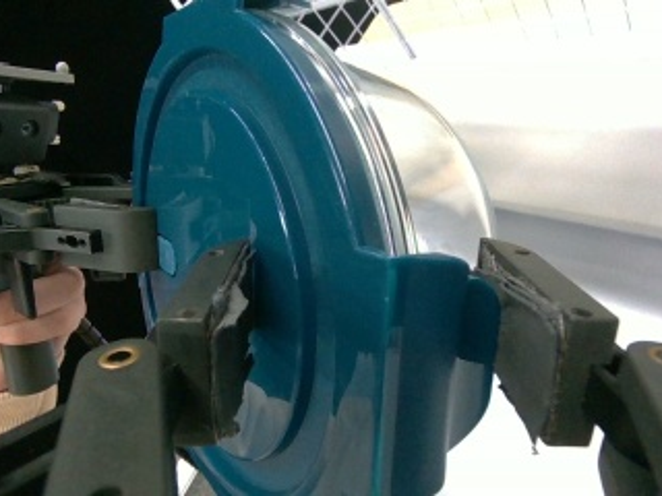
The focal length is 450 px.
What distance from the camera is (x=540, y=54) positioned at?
14.45 inches

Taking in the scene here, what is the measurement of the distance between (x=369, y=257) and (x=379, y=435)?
0.028 meters

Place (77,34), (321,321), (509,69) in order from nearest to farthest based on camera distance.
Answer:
1. (321,321)
2. (509,69)
3. (77,34)

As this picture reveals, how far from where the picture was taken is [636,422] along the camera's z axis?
0.190 feet

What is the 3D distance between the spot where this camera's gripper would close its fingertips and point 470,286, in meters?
0.037

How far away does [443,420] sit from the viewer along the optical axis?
0.074m

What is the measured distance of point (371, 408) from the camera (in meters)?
0.071

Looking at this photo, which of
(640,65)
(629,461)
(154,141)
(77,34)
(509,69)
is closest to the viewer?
(629,461)

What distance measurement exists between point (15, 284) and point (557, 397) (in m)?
0.204

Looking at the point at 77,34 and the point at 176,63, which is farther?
the point at 77,34

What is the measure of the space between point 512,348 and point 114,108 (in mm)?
1101

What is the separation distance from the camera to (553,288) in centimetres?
7.4

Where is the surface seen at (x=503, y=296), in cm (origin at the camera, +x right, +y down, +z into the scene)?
(3.1, 0.9, 8.0)

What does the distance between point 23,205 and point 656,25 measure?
1.313ft

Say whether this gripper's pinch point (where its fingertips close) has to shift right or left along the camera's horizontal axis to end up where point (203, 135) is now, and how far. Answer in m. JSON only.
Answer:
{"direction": "left", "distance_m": 0.041}

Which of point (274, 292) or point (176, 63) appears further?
point (176, 63)

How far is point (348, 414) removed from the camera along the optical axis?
76 mm

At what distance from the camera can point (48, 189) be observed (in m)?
0.221

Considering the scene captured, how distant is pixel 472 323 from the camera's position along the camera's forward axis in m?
0.081

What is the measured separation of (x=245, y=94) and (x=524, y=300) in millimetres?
69

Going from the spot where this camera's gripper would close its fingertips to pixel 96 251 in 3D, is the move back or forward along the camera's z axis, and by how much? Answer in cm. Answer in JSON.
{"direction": "forward", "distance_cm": 5.1}

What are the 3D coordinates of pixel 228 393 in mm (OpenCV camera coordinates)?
(-17, 24, 73)

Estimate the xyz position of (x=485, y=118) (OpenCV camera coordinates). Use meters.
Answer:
(0.126, -0.106, 0.369)

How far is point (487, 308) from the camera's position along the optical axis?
81 millimetres

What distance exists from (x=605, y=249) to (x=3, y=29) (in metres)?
1.071

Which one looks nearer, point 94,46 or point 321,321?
point 321,321

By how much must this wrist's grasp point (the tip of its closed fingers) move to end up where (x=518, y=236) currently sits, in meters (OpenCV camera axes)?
(0.122, -0.014, 0.200)
